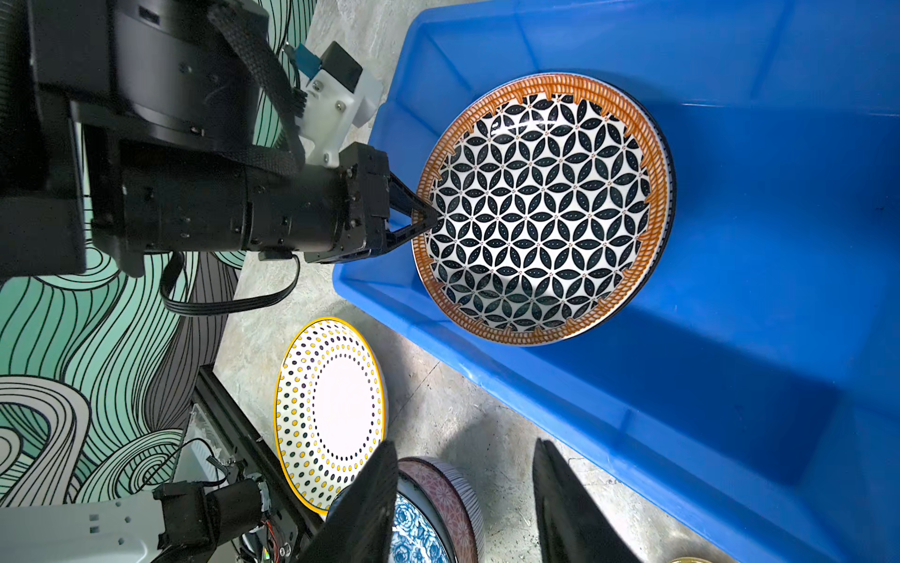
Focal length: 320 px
- lateral/vertical alignment correction for the geometric-patterned plate at (548, 182)
Answer in metres. Return JSON. Positive means right and down.
- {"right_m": 0.077, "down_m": -0.032}
- sideways offset the blue plastic bin at (729, 395) vs gripper
Answer in metres. Return JSON. Count right as positive.
- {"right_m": 0.177}
- The geometric-patterned plate at (548, 182): still ahead of the fingertips after they advance 0.5 metres in the direction they face? Return JSON.
- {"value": false}
- How much more must the gripper move forward for its fingers to be level with the blue plastic bin at (729, 395) (metres)? Return JSON.
- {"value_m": 0.089}
